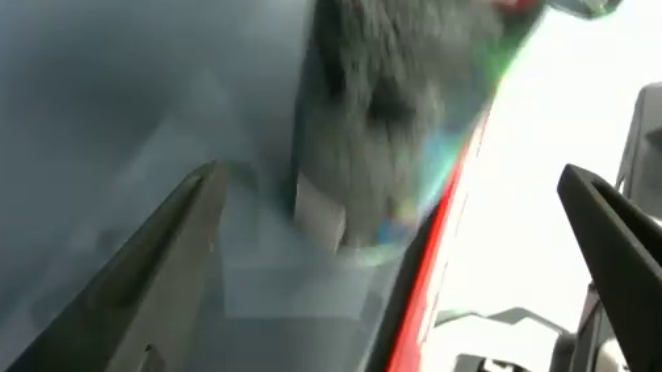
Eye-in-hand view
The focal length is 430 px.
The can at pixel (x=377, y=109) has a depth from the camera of 115 millimeters.
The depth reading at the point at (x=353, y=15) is 100 millimeters.
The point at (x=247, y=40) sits 248 millimeters from the camera.
